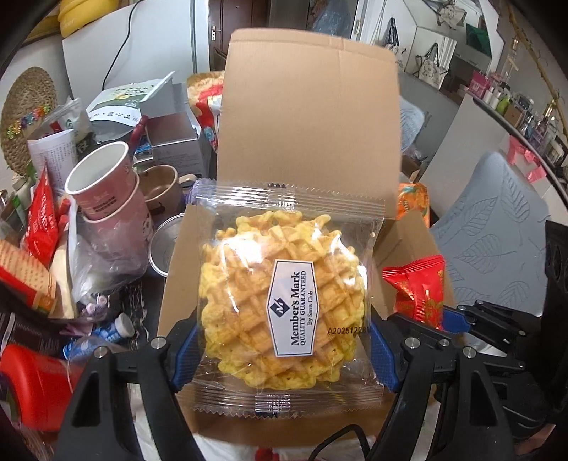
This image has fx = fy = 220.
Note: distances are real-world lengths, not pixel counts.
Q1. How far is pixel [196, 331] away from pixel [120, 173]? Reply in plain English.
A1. 18.4 centimetres or so.

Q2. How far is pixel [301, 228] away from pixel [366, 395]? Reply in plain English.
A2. 10.3 centimetres or so.

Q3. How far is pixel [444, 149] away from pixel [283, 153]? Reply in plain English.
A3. 150.7 centimetres or so.

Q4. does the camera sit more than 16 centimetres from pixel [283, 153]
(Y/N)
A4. Y

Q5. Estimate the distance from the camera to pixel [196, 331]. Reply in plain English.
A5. It's about 8.1 centimetres away.

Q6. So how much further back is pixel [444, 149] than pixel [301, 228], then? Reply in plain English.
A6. The gap is 99.4 centimetres.

